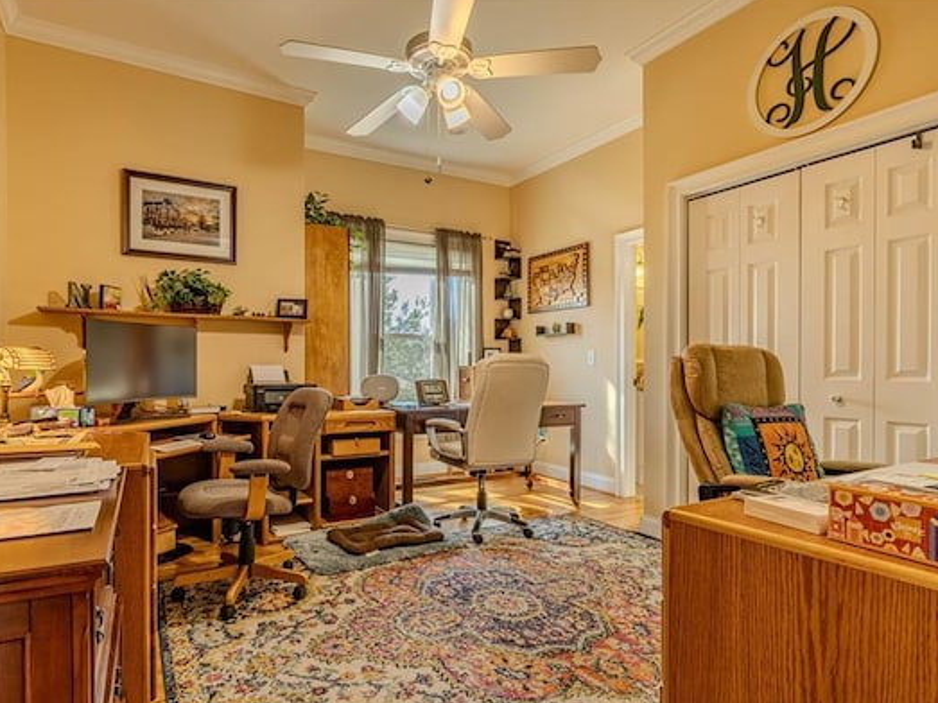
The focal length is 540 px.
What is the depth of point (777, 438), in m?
2.01
